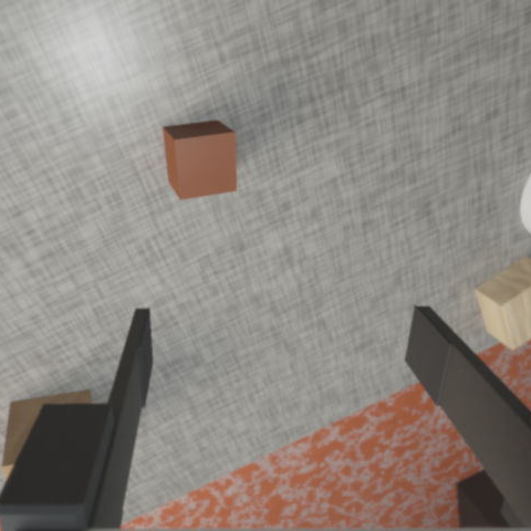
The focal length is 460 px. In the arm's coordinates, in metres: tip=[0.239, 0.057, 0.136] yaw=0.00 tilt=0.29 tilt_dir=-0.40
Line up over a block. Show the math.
Block: pixel (200, 158)
Spot straight below the gripper: (178, 185)
Error right in the image ≈ 0.006 m
Error up in the image ≈ 0.025 m
Image right, in the arm's axes = (cos(yaw), sin(yaw)) = (cos(0.00), sin(0.00)) = (1.000, 0.000)
Image up, in the arm's axes = (-sin(yaw), cos(yaw)) = (0.000, 1.000)
Move = error right × image right + error up × image up = 0.006 × (1.000, 0.000) + 0.025 × (0.000, 1.000) = (0.006, 0.025) m
New position = tip + move = (0.239, 0.057) + (0.006, 0.025) = (0.245, 0.082) m
Length of the move = √(0.006² + 0.025²) = 0.026 m
Lined up to begin with (within 0.02 m)? 0.026 ≥ 0.02, so no
